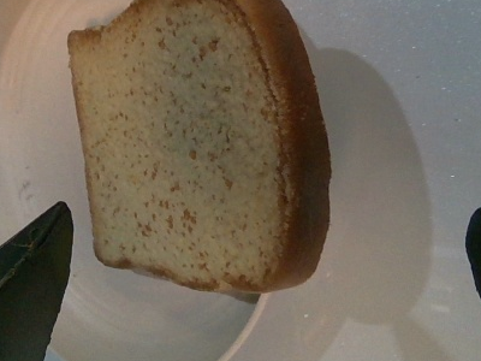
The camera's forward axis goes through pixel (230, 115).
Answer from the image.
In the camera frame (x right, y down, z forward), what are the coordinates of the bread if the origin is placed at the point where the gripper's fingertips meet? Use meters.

(-0.017, -0.020, 0.055)

